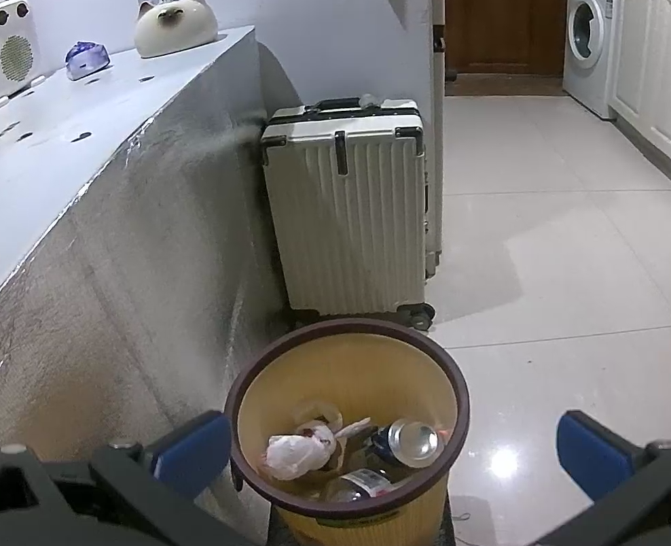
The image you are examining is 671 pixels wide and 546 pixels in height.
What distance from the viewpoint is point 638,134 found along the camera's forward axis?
1999mm

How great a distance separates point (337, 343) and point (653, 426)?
31.68 inches

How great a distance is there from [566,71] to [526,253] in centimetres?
181.9

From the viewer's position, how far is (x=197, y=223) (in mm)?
679

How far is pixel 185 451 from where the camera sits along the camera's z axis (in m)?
0.108

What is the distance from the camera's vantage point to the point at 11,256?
32.5 cm

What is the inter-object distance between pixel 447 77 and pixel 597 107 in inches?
37.95

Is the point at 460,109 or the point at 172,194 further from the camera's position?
the point at 460,109

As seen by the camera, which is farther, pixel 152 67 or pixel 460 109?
pixel 460 109

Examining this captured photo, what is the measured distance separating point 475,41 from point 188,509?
10.714 ft

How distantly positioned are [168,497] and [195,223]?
63.1 centimetres

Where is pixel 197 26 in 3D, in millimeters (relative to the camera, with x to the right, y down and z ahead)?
(-286, -489, 902)

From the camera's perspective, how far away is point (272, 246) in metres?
1.192

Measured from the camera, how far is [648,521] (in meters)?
0.059

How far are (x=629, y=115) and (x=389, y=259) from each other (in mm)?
1687

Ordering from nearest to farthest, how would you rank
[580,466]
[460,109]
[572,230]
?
[580,466]
[572,230]
[460,109]

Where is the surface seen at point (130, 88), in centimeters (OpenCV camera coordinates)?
(-32.5, -28.3, 70.4)

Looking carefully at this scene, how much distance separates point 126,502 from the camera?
0.069 meters

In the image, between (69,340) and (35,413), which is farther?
(69,340)

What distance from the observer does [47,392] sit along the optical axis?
0.328 metres

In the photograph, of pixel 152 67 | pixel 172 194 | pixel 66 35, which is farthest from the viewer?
pixel 66 35

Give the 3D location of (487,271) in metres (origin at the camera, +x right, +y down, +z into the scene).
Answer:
(0.439, -0.005, 1.418)

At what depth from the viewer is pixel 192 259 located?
65.4cm
